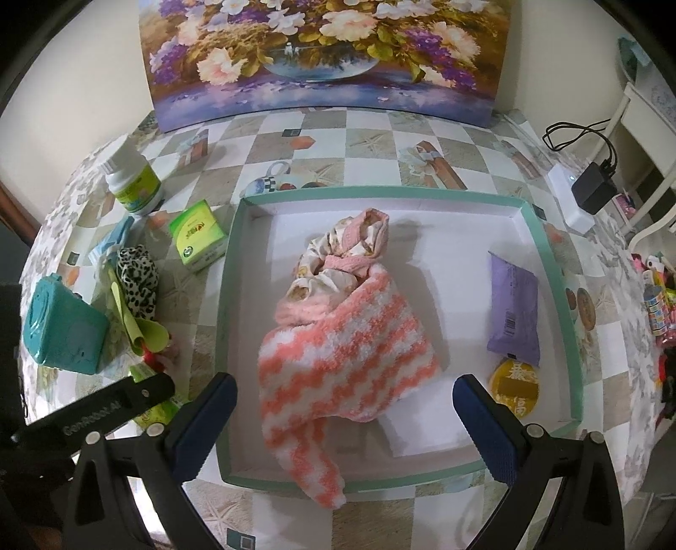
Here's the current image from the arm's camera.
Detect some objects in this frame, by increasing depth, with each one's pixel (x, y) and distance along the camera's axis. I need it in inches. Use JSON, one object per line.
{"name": "pink striped towel", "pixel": [360, 357], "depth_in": 5.4}
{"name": "yellow round container", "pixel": [514, 384], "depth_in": 6.4}
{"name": "black spotted scrunchie", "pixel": [137, 275], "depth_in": 6.6}
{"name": "purple packet", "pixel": [513, 334], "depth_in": 6.7}
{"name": "green packet", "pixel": [199, 240], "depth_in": 8.1}
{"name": "green box", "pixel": [254, 207], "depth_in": 8.8}
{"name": "white green tray", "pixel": [440, 241], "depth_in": 8.9}

